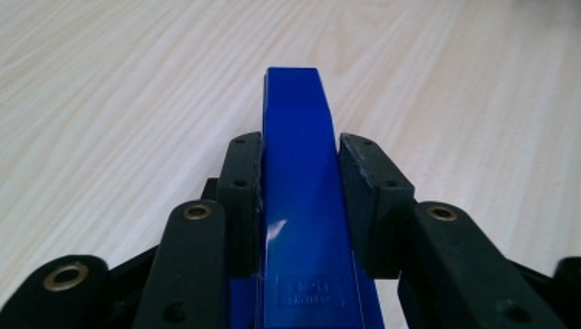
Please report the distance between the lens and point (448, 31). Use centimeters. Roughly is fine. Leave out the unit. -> 26
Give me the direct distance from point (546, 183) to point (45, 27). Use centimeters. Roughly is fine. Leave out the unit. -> 35
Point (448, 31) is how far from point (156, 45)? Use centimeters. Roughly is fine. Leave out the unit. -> 22
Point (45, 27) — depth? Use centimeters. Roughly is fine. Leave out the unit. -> 23
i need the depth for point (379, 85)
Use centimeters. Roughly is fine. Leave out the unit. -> 23
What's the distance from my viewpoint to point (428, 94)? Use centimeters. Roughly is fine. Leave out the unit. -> 23
